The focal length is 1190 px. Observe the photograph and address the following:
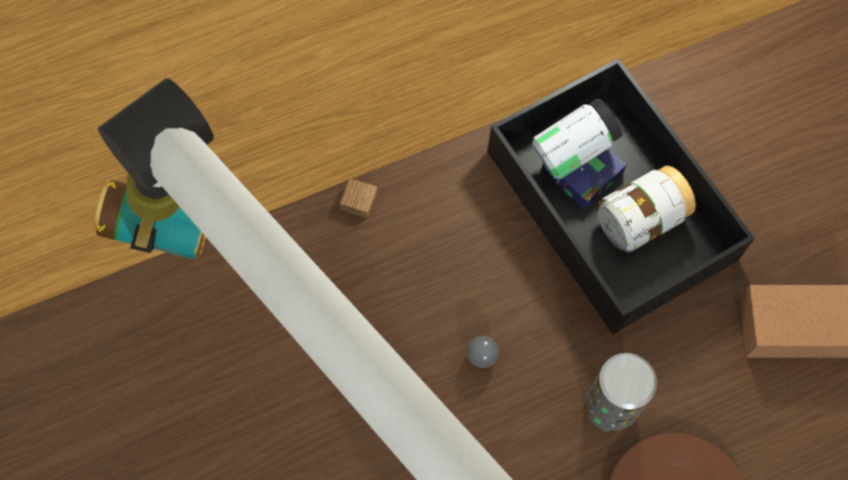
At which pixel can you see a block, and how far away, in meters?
(358, 198), 1.553 meters

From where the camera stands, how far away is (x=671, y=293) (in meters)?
1.49

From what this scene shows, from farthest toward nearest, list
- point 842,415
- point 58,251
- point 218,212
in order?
point 58,251 → point 842,415 → point 218,212

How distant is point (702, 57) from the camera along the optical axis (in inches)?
65.66

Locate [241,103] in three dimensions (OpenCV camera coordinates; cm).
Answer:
(-37.0, -27.7, 241.5)

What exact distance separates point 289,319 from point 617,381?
49.9 cm

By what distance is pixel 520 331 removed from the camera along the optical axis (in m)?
1.51

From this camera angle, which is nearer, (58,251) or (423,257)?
(423,257)

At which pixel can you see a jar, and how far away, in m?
(577,138), 1.501 m

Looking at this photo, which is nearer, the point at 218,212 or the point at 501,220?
the point at 218,212

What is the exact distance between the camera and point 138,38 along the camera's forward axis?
2468mm

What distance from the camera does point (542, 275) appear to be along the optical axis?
5.046 feet

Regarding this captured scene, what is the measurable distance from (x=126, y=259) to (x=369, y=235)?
88.3 centimetres

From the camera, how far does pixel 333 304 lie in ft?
3.26

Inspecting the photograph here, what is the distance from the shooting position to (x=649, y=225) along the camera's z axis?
149.5 cm

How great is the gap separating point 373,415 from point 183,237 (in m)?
0.47

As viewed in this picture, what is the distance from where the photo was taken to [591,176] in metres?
1.56

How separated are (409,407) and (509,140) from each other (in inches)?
28.37

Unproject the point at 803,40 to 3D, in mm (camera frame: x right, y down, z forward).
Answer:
(536, -282, 1682)
